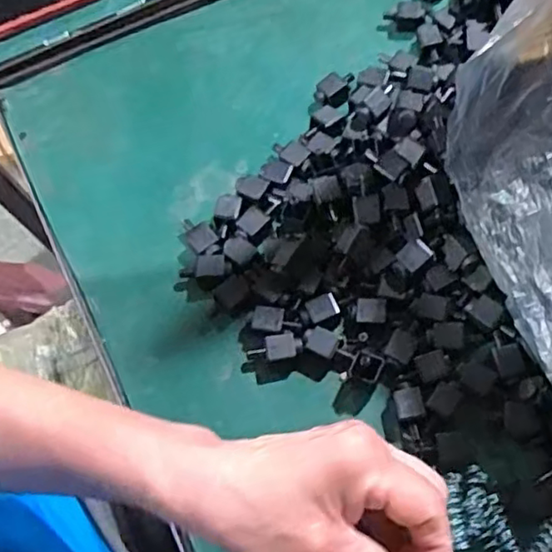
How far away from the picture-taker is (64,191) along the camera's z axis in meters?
0.486

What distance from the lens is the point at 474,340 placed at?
1.265 ft

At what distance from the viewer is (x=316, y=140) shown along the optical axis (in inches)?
18.23

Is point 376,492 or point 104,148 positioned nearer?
point 376,492

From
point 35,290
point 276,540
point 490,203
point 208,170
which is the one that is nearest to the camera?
point 276,540

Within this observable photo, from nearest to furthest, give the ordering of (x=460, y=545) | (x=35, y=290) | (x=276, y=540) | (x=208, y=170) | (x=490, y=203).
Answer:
(x=276, y=540) → (x=460, y=545) → (x=490, y=203) → (x=208, y=170) → (x=35, y=290)

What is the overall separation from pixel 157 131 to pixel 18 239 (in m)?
0.904

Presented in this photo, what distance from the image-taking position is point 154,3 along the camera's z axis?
1.781 ft

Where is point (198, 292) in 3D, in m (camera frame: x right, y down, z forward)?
(-0.052, 0.012, 0.440)

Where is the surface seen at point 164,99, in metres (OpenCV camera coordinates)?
(-0.088, -0.143, 0.515)

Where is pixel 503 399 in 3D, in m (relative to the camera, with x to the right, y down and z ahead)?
(0.143, 0.078, 0.370)

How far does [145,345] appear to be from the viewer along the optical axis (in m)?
0.428

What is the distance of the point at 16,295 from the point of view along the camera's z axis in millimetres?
949

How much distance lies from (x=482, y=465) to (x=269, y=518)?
172 mm

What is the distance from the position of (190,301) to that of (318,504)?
0.704 feet

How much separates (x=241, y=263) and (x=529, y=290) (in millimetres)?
193

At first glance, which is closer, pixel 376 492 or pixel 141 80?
pixel 376 492

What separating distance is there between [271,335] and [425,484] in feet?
0.555

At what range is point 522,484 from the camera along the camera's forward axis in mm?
355

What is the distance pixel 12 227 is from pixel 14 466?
3.575 ft

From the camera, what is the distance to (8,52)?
1.756 feet

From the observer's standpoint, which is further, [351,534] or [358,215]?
[358,215]

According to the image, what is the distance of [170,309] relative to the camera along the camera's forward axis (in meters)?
0.436
